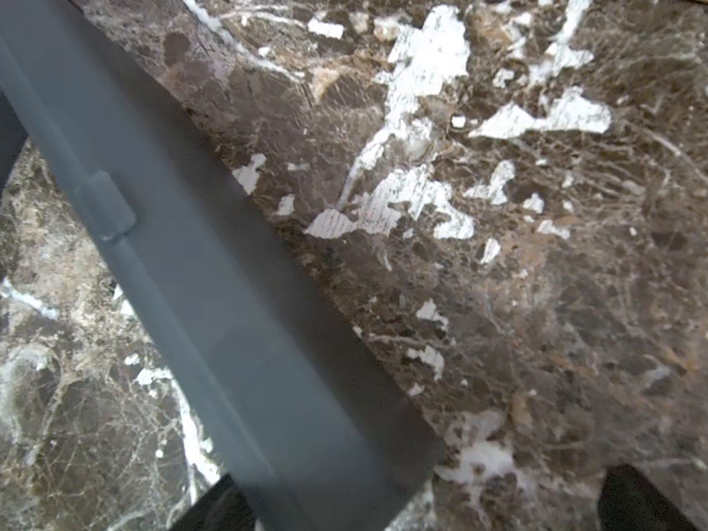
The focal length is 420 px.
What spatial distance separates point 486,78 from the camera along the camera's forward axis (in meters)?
0.158

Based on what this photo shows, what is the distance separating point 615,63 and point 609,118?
0.067 ft

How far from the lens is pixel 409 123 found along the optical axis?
16.7 cm

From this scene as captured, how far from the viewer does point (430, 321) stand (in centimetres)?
15.2

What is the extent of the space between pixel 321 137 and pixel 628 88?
12.0 cm

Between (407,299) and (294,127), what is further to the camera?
(294,127)

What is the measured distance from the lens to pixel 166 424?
18.8cm

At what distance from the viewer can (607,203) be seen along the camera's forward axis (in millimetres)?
134

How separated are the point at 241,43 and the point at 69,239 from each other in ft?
0.393

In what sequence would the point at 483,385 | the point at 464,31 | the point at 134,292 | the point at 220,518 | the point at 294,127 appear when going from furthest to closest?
the point at 294,127 → the point at 464,31 → the point at 483,385 → the point at 134,292 → the point at 220,518

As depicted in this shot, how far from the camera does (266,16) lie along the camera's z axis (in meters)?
0.204

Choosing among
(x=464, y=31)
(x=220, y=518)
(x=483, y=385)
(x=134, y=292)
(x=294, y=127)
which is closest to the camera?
(x=220, y=518)

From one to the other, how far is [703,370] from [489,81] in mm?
119

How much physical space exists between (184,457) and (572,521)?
146 mm

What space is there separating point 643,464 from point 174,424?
0.174 meters

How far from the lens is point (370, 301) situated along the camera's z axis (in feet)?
0.530

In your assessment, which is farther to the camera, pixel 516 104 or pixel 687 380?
pixel 516 104

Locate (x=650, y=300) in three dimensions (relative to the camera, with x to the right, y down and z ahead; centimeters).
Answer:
(9.7, 1.1, 12.4)

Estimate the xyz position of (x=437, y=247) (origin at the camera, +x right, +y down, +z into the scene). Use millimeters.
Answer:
(32, -6, 155)

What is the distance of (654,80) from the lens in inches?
5.27

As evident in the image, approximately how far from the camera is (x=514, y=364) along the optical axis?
138mm

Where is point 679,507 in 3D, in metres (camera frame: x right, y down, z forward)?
(0.097, 0.068, 0.114)

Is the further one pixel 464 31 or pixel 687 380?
pixel 464 31
